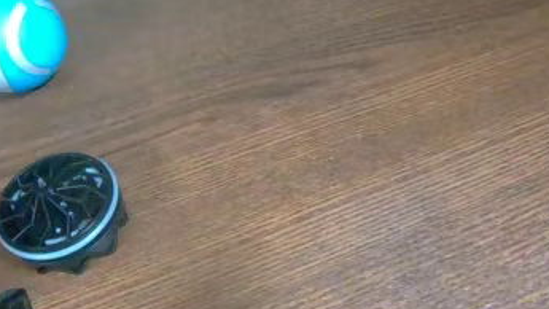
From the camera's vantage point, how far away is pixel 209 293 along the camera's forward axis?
0.22 meters

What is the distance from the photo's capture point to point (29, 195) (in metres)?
0.23

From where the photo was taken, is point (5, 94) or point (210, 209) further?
point (5, 94)

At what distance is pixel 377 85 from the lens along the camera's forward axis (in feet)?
0.94

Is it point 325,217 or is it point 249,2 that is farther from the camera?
point 249,2

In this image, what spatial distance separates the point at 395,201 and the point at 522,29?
0.501 ft

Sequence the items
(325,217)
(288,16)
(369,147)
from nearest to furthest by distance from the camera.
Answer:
(325,217)
(369,147)
(288,16)

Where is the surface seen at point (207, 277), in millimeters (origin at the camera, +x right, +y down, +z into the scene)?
(-29, 53, 226)

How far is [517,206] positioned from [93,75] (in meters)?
0.24

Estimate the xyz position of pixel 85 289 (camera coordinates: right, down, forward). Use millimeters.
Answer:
(-81, 57, 225)

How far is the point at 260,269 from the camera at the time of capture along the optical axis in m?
0.23

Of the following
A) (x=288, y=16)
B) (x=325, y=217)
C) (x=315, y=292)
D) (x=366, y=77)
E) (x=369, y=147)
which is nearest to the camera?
(x=315, y=292)

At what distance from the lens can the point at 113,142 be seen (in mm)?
272

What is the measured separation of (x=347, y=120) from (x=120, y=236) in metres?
0.13

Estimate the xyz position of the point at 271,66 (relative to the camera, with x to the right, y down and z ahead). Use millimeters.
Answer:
(-2, -52, 300)

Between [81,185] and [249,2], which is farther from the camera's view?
[249,2]

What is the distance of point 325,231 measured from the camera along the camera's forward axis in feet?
0.78

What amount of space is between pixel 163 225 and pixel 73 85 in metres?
0.11

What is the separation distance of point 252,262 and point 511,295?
0.361 feet

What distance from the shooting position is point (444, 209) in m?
0.24

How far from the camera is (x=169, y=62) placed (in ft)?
1.00

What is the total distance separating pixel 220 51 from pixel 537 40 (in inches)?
7.52

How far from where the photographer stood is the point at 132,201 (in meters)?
0.25
